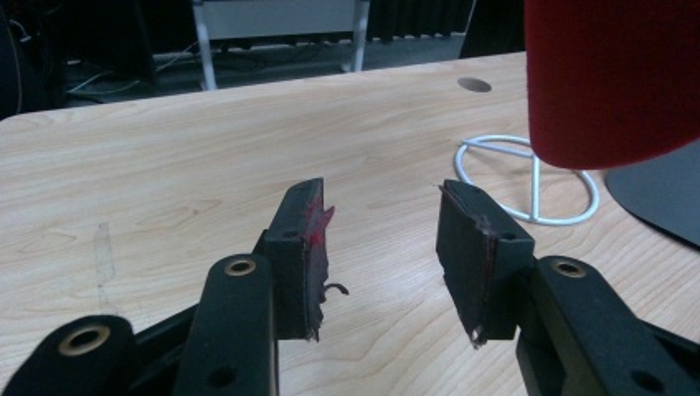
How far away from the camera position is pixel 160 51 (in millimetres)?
1816

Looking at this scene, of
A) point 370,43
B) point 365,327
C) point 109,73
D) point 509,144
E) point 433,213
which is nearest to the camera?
point 365,327

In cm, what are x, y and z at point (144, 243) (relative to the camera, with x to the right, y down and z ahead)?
(-14.3, 3.1, 24.8)

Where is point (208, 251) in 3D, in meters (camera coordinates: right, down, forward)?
(-0.098, 0.037, 0.248)

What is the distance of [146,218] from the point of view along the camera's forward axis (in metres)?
0.265

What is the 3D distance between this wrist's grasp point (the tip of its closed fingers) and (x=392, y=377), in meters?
0.125

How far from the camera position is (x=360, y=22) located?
171.2 centimetres

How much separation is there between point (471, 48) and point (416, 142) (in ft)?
5.418

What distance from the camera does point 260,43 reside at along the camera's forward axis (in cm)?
202.5

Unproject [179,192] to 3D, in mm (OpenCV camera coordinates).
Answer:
(-139, -5, 290)

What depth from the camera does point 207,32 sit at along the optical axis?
144.5cm

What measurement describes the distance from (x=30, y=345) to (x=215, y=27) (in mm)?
1558

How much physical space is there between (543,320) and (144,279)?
0.234m

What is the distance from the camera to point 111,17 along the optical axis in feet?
4.272

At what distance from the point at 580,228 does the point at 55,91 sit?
5.723 ft

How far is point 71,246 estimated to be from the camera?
0.787 ft

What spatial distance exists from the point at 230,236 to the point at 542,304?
23.0 cm

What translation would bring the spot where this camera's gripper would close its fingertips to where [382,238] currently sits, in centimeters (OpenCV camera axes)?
(1.5, 2.3, 16.1)

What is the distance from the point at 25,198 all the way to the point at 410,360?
300 millimetres

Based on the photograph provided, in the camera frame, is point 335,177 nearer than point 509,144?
Yes

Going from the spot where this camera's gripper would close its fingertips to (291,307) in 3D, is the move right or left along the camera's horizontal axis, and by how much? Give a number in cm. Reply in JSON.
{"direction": "left", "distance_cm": 2.2}

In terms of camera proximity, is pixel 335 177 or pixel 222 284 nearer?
pixel 222 284

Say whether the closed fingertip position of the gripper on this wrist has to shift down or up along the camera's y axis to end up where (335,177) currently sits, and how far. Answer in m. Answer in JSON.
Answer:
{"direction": "up", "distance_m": 0.027}

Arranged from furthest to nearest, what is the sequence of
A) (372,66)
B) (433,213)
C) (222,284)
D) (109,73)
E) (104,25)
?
(372,66)
(109,73)
(104,25)
(433,213)
(222,284)

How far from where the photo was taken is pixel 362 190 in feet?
1.032

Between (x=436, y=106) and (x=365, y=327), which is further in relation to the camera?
(x=436, y=106)

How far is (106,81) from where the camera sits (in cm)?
160.9
